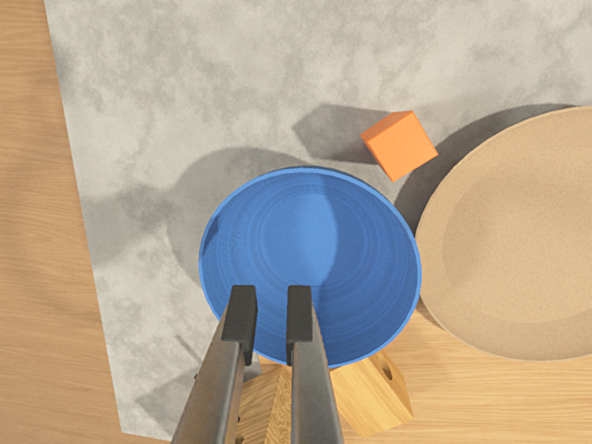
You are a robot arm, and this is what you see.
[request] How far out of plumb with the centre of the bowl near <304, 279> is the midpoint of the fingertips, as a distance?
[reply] about 30 millimeters
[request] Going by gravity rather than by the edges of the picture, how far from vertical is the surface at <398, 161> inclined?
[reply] about 90°
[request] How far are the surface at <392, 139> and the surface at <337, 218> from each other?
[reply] about 97 millimeters
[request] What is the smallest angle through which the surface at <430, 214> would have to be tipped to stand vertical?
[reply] about 52°
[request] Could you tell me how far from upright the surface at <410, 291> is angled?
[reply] about 4°
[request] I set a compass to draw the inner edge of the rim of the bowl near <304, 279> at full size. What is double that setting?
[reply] about 143 millimeters
